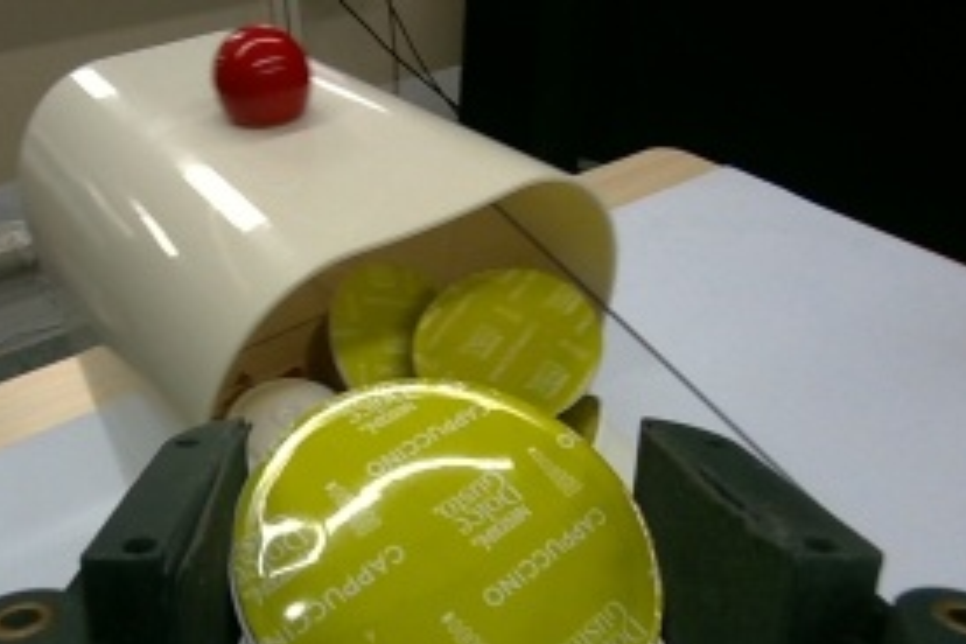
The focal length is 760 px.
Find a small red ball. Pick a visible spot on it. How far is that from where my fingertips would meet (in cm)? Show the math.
Where the fingertips would meet: pixel (450, 463), depth ≈ 11.2 cm
Small red ball: pixel (260, 75), depth ≈ 19.1 cm
Ahead = object depth - fingertip depth = 19.1 - 11.2 = 7.9 cm
Right of the fingertips ≈ -4.0 cm
Down from the fingertips ≈ -9.4 cm
Distance = √(ahead² + right² + down²) = √(7.9² + (-4.0)² + (-9.4)²) = 12.9 cm
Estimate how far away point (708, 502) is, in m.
0.082
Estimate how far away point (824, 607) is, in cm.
6.9
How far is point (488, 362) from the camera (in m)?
0.213
